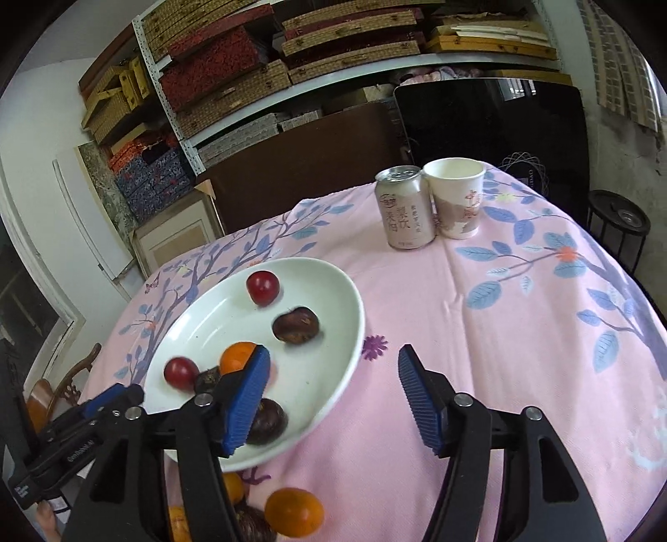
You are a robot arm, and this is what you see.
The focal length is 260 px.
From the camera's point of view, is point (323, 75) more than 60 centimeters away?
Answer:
Yes.
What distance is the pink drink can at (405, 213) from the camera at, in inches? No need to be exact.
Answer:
11 inches.
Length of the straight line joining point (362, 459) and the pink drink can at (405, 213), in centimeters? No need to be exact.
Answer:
24 centimeters.
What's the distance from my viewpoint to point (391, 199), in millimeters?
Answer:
266 millimeters.
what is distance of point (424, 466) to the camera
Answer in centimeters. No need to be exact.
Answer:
13 centimeters.
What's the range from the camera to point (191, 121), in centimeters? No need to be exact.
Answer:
83 centimeters.
